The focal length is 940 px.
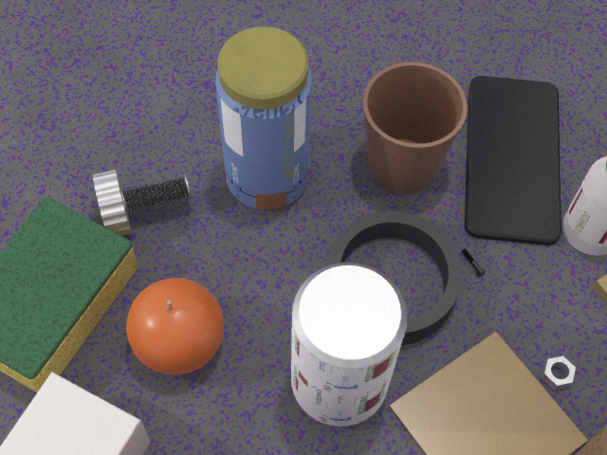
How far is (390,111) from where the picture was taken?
0.70 meters

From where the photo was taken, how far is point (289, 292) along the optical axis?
674 mm

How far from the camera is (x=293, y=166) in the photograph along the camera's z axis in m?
0.66

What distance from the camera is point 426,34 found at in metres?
0.79

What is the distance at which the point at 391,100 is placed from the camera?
69.4 centimetres

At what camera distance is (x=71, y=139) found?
733 millimetres

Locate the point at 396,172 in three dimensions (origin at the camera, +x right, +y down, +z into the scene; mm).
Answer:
(67, -40, 678)

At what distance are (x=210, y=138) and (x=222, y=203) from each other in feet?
0.19

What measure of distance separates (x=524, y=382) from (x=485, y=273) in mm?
86

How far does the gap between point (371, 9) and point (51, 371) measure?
0.40 meters

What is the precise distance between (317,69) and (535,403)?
0.32 m

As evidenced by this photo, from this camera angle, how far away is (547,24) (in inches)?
31.31

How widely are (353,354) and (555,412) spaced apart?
186 mm

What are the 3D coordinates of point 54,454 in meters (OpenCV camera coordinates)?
(-0.150, 0.137, 0.566)

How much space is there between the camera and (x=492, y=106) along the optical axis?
0.74 m

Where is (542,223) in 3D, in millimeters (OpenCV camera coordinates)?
(177, -3, 695)

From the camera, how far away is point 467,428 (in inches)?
24.63

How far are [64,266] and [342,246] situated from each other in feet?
0.63
